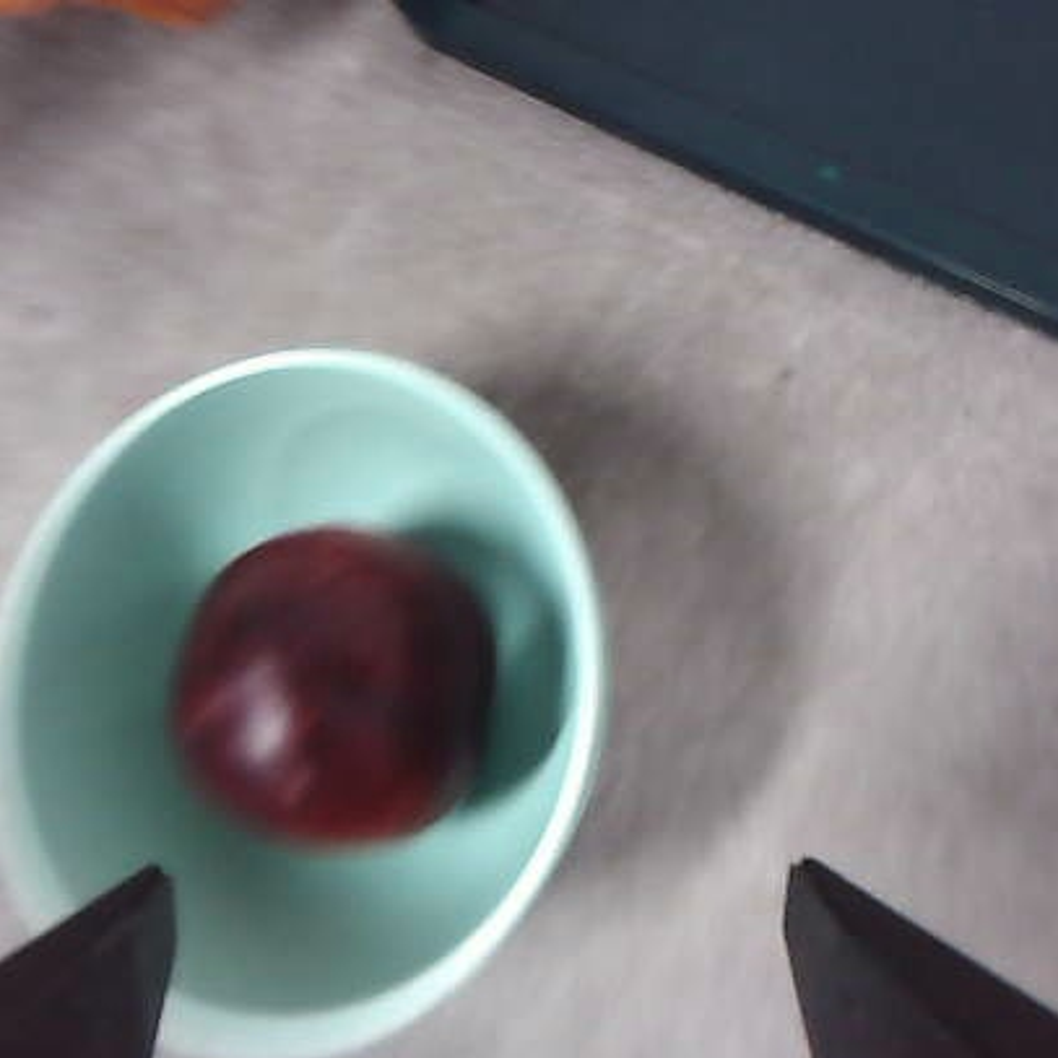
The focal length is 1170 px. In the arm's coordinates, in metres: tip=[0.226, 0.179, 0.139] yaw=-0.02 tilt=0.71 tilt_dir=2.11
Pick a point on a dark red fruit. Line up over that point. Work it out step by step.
Dark red fruit: pixel (336, 674)
Going straight down, the gripper lands at: (720, 891)
Error right in the image ≈ -0.052 m
Error up in the image ≈ 0.036 m
Image right, in the arm's axes = (cos(yaw), sin(yaw)) = (cos(-0.02), sin(-0.02)) = (1.000, -0.020)
Image up, in the arm's axes = (-sin(yaw), cos(yaw)) = (0.020, 1.000)
Move = error right * image right + error up * image up = -0.052 * (1.000, -0.020) + 0.036 * (0.020, 1.000) = (-0.051, 0.037) m
New position = tip + move = (0.226, 0.179) + (-0.051, 0.037) = (0.175, 0.216) m
Distance to move = sqrt((-0.051)^2 + 0.037^2) = 0.063 m
Lined up before the move (within 0.02 m)? 0.063 >= 0.02, so no
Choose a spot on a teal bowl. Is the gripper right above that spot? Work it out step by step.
Teal bowl: pixel (313, 950)
Going straight down, the gripper lands at: (720, 891)
Error right in the image ≈ -0.067 m
Error up in the image ≈ -0.011 m
Image right, in the arm's axes = (cos(yaw), sin(yaw)) = (cos(-0.02), sin(-0.02)) = (1.000, -0.020)
Image up, in the arm's axes = (-sin(yaw), cos(yaw)) = (0.020, 1.000)
Move = error right * image right + error up * image up = -0.067 * (1.000, -0.020) + (-0.011) * (0.020, 1.000) = (-0.067, -0.010) m
New position = tip + move = (0.226, 0.179) + (-0.067, -0.010) = (0.159, 0.169) m
Distance to move = sqrt((-0.067)^2 + (-0.010)^2) = 0.068 m
Lined up (within 0.02 m)? 0.068 >= 0.02, so no
